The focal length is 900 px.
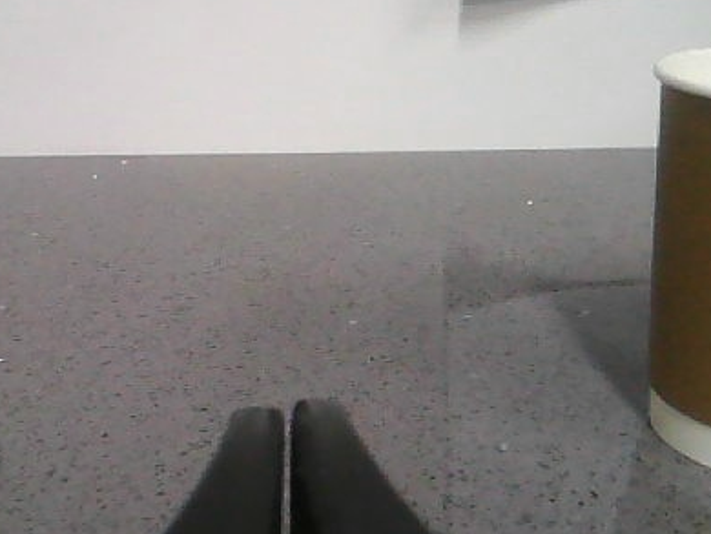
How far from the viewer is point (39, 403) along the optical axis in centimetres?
32.1

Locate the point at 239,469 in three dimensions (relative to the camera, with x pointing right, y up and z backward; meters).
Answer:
(-0.012, -0.021, -0.095)

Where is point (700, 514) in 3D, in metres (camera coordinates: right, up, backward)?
(0.104, -0.075, -0.287)

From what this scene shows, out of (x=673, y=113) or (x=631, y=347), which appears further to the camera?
(x=631, y=347)

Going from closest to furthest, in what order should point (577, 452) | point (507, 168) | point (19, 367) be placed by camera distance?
point (577, 452) → point (19, 367) → point (507, 168)

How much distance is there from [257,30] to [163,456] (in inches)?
15.87

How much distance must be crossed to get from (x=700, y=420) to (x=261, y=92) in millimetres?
421

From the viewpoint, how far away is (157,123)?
2.118ft

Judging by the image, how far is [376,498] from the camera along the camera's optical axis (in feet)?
0.299

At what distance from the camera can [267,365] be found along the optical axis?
0.356 m

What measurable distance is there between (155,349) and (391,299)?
0.114 metres

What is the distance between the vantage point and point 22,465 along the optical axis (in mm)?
287

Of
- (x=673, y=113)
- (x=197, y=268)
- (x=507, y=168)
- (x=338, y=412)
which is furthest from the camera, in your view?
(x=507, y=168)

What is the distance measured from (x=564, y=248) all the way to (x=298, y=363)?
19.1 centimetres

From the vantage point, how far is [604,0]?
0.642 meters

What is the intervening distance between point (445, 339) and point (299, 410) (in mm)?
275

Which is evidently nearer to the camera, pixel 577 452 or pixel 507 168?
pixel 577 452

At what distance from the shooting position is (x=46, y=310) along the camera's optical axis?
389 millimetres

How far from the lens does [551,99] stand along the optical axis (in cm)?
66.8

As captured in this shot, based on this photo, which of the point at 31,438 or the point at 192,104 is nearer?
the point at 31,438

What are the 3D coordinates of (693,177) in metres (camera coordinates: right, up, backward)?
(0.104, 0.028, -0.287)

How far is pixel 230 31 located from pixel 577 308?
13.16 inches

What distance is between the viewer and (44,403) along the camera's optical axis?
1.055 feet
